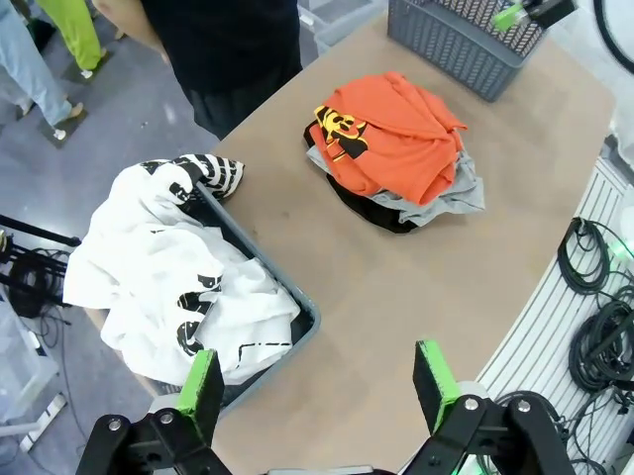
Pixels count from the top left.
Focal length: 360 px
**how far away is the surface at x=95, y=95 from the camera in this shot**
177.1 cm

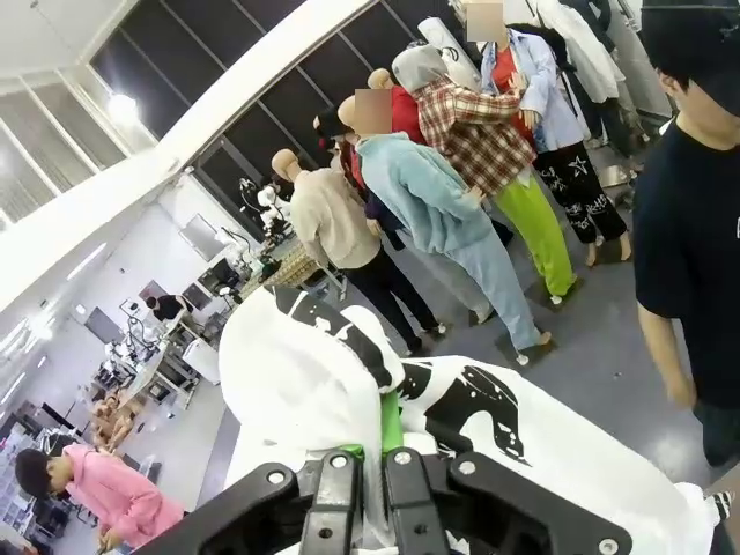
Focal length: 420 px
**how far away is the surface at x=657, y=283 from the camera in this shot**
65.8 cm

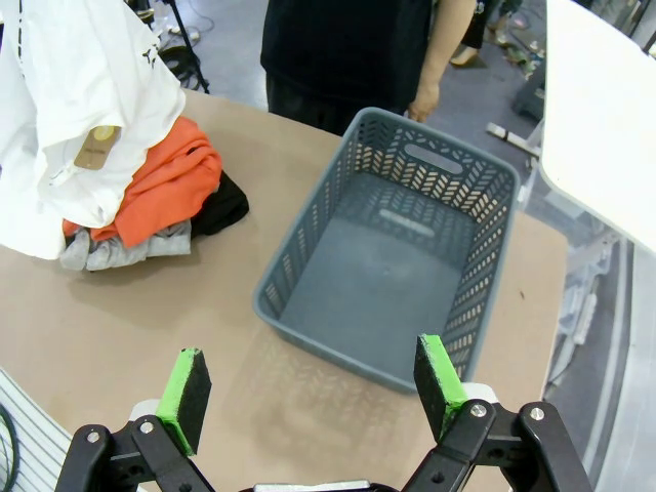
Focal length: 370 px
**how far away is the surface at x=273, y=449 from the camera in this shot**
40.0 cm

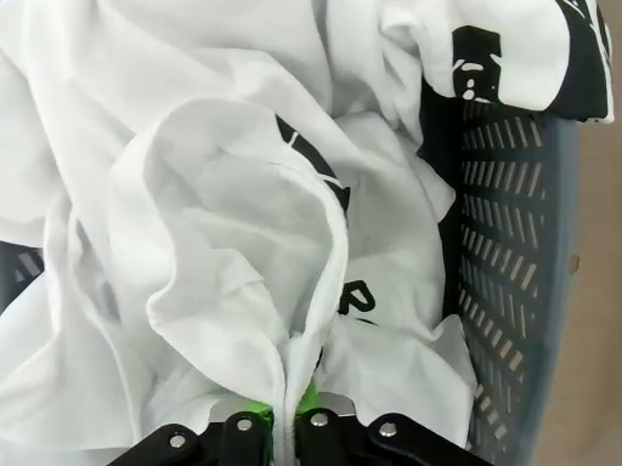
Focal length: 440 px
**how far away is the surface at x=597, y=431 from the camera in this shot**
26.4 cm

